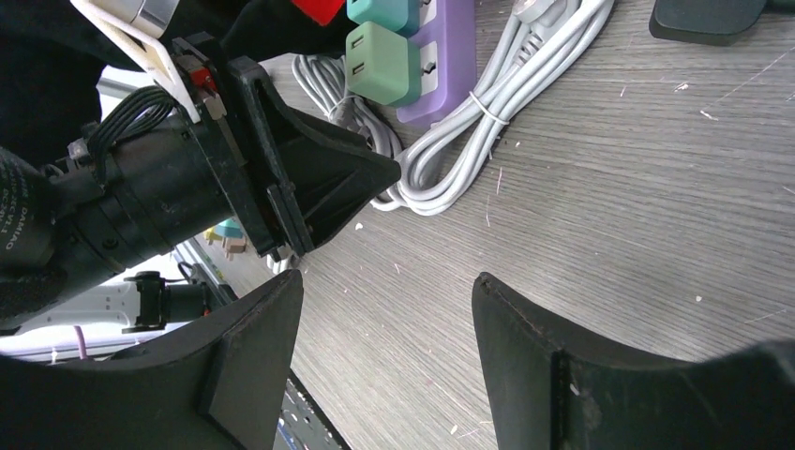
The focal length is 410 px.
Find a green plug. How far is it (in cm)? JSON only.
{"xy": [382, 56], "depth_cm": 24.8}
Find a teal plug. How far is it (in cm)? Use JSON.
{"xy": [396, 18], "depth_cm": 26.2}
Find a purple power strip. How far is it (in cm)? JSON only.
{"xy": [448, 30], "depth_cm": 26.1}
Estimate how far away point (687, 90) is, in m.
0.182
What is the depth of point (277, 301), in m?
0.118
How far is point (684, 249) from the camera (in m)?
0.180
